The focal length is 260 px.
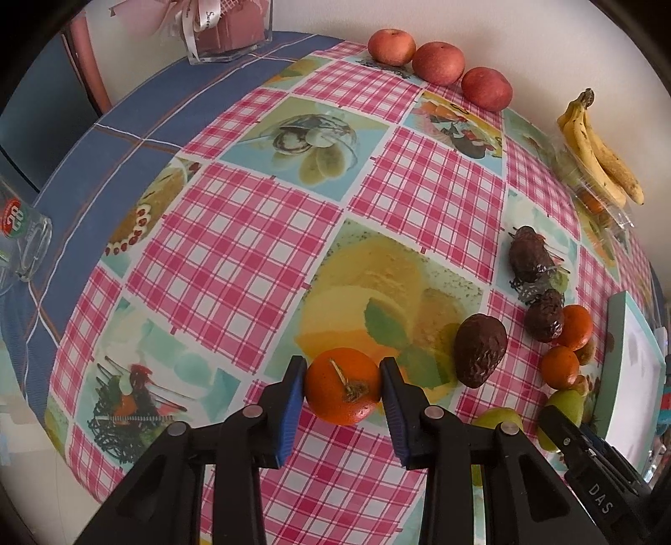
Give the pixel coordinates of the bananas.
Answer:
[600, 151]

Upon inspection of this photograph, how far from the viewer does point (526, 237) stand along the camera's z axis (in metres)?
0.158

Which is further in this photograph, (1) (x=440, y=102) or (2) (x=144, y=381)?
(1) (x=440, y=102)

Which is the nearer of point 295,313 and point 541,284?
point 295,313

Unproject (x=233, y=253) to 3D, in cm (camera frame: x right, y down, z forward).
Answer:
(-6.8, -2.6, 15.4)

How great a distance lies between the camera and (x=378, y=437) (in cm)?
13.2

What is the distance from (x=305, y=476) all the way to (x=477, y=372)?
115mm

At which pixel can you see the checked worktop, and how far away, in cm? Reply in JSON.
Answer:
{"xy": [235, 252], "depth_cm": 15.4}

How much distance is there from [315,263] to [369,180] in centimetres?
8.1

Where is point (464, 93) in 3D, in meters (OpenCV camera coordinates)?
(0.177, -0.287, 0.249)

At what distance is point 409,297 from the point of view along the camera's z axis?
15.8cm

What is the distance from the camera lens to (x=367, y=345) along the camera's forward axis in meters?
0.147

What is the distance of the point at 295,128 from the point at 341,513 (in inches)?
11.49

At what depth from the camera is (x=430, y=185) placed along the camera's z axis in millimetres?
188

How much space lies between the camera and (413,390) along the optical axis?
8.4 centimetres

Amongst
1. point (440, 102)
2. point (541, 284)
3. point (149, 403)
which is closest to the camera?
point (149, 403)

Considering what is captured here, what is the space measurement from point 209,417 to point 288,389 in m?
0.080

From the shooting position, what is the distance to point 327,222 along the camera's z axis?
167 millimetres

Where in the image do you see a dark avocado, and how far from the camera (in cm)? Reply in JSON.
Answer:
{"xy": [480, 354], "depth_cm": 12.6}

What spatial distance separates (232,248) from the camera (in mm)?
155
